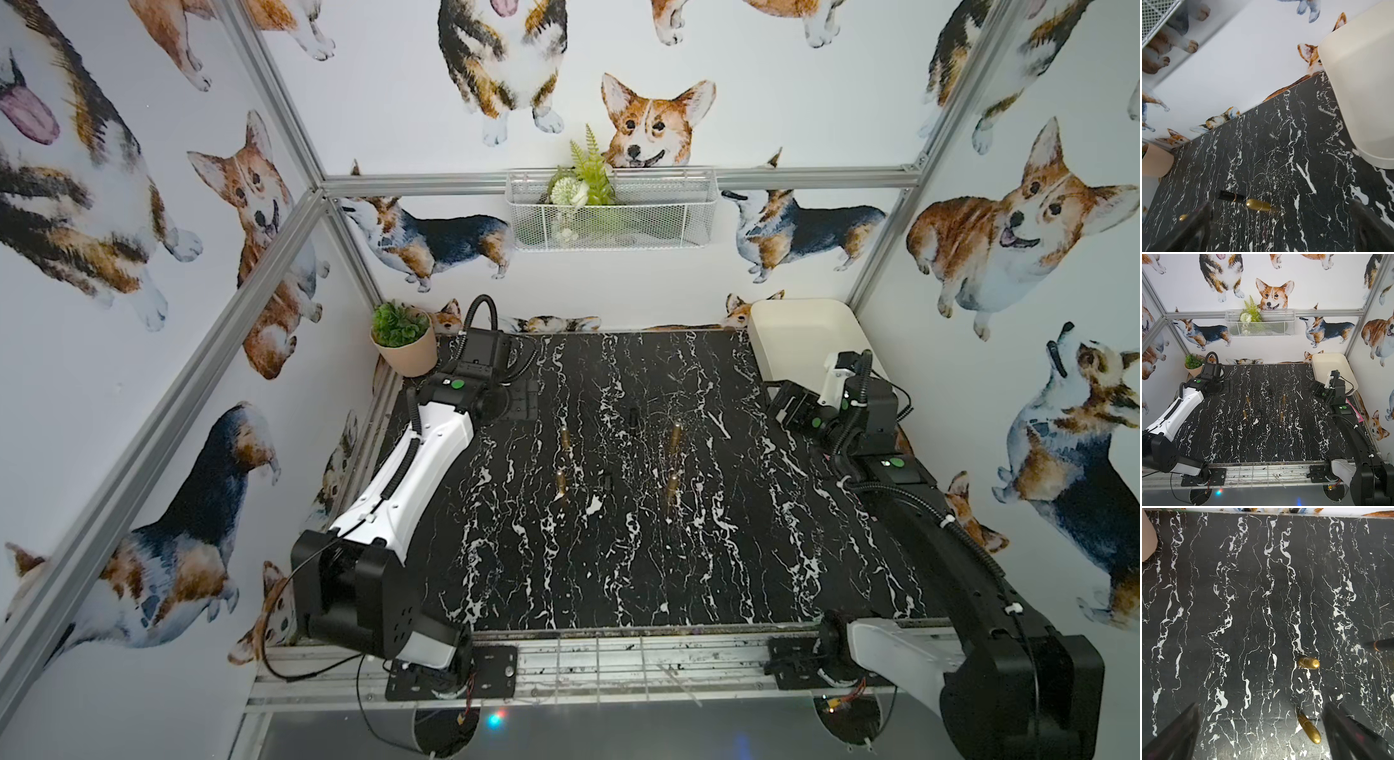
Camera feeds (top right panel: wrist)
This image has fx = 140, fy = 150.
How far is the fingertip position from the gold lipstick seen at <1258, 205>?
[A] 239 mm
[B] 454 mm
Answer: [A]
